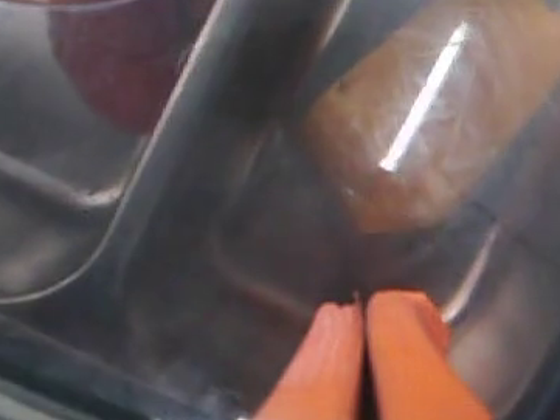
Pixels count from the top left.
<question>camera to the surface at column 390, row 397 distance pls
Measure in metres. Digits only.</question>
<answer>0.089</answer>
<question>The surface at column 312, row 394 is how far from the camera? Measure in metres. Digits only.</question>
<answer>0.090</answer>
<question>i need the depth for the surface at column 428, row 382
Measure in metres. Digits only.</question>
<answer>0.090</answer>
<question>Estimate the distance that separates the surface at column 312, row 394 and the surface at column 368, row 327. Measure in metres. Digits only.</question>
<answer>0.019</answer>
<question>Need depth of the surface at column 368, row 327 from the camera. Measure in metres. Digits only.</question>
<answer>0.106</answer>
